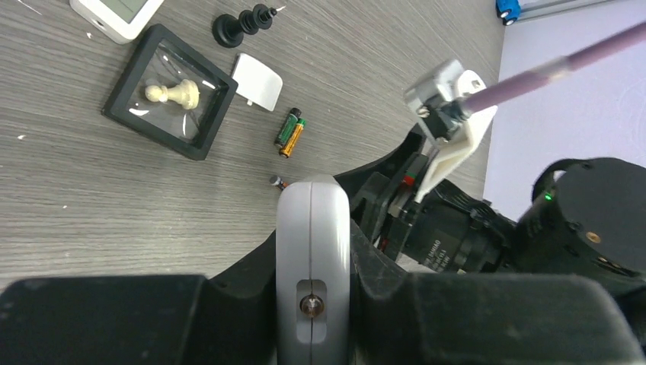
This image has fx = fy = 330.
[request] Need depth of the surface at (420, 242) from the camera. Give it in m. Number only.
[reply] 0.220
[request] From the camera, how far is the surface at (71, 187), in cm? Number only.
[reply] 20.2
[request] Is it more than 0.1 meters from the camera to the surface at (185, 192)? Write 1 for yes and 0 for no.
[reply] 1
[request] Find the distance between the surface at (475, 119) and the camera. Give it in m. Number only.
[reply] 0.169
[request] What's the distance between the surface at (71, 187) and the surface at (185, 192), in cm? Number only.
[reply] 7.3
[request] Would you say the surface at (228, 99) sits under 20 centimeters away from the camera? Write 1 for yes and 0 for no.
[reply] 0
